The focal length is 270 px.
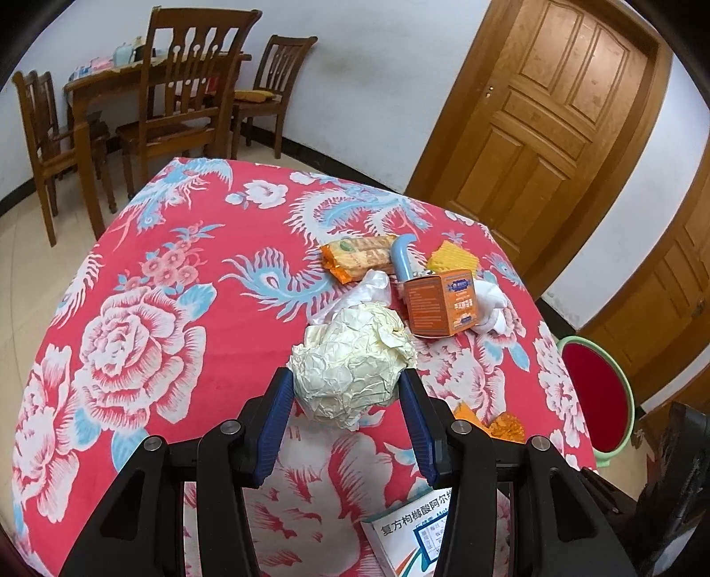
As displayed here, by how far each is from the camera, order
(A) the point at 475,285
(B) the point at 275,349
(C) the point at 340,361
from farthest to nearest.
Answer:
(A) the point at 475,285
(B) the point at 275,349
(C) the point at 340,361

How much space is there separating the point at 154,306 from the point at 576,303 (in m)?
1.733

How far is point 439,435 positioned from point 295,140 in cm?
201.5

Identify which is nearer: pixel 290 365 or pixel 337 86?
pixel 290 365

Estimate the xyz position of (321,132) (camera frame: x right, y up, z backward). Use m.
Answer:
(-0.182, 1.117, -1.526)

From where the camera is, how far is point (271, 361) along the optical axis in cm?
18.1

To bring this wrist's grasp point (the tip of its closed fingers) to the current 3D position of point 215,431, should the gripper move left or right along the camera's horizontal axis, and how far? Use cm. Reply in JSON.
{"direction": "left", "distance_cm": 4.1}

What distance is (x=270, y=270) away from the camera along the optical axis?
0.236 meters

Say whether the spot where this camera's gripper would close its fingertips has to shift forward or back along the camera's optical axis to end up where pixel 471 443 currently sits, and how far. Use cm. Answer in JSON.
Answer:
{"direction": "back", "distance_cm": 6.4}

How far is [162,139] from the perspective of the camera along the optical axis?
695mm

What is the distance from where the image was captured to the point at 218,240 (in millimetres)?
241

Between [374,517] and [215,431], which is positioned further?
[374,517]

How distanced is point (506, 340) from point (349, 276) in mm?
192

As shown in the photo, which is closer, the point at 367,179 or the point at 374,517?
the point at 374,517

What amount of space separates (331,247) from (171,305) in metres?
0.148

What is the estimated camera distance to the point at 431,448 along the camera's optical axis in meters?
0.070

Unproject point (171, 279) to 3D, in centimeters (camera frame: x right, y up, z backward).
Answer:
(-14.9, 2.1, -19.5)

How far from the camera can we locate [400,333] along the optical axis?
124mm

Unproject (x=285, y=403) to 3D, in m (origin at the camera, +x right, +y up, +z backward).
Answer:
(-0.025, -0.040, -0.103)

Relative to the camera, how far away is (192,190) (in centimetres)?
28.3

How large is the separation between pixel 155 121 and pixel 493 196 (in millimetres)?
1694

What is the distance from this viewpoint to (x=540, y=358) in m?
0.273

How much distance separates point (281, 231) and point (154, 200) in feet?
0.562

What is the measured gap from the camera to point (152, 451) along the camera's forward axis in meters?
0.057

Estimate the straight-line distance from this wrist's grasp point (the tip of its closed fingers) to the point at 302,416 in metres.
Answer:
0.058

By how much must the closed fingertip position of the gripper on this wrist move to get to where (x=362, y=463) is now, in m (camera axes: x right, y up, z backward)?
(0.009, -0.066, -0.023)

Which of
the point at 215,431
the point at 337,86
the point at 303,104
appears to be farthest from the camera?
the point at 303,104
